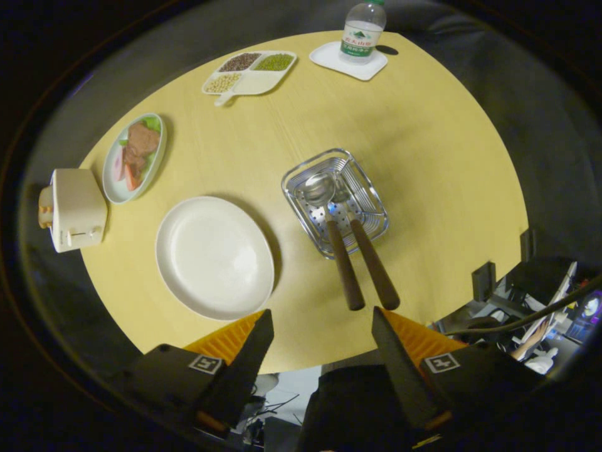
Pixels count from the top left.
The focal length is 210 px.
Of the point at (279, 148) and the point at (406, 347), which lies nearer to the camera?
point at (406, 347)
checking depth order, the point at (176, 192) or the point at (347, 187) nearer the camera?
point at (347, 187)
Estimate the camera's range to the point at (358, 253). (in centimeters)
29
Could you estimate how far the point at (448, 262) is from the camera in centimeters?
27
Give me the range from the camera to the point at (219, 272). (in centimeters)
30
